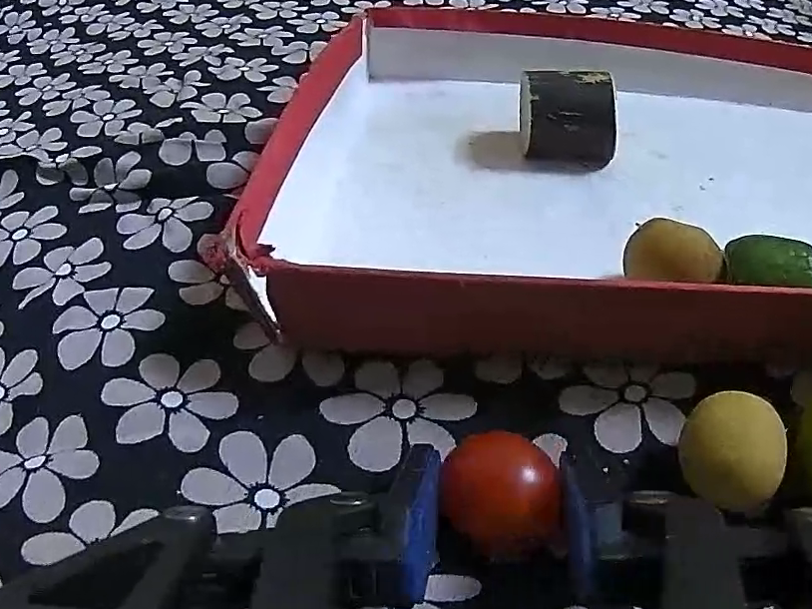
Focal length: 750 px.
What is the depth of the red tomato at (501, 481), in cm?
14.6
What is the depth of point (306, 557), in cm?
8.7
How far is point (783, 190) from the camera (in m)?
0.287
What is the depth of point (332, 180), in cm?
26.5
